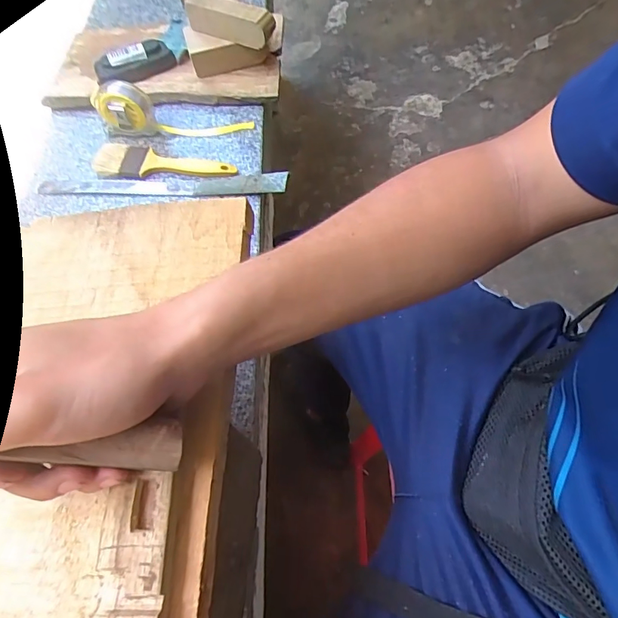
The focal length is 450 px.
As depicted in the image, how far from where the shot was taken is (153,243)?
32.3cm

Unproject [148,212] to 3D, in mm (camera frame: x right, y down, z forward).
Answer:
(-121, -73, 338)

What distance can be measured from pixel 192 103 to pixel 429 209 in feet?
1.464

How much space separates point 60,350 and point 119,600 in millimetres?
118

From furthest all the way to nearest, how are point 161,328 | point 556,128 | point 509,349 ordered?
1. point 509,349
2. point 556,128
3. point 161,328

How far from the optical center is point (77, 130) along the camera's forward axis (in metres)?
0.581

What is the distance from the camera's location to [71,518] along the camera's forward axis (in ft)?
0.772

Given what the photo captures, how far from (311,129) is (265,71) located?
2.794ft

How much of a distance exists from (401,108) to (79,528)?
57.83 inches

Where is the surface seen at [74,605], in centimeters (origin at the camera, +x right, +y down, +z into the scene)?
(-11.3, 14.3, 21.7)

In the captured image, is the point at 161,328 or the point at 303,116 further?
the point at 303,116

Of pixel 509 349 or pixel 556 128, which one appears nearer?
pixel 556 128

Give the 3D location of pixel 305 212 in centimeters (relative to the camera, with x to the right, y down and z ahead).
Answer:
(-0.9, -27.6, 127.7)

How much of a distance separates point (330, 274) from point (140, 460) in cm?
13.3

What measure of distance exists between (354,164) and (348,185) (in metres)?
0.080

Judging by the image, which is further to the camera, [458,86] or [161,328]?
[458,86]

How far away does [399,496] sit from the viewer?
42.9 centimetres

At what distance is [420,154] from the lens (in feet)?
4.487

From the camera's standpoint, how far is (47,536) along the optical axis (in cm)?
23.2

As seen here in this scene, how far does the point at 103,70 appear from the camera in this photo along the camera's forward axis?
1.928 feet

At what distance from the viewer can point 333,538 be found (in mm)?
911

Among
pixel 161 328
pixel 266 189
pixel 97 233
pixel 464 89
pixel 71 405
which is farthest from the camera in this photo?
pixel 464 89

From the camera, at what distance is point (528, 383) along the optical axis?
1.304ft
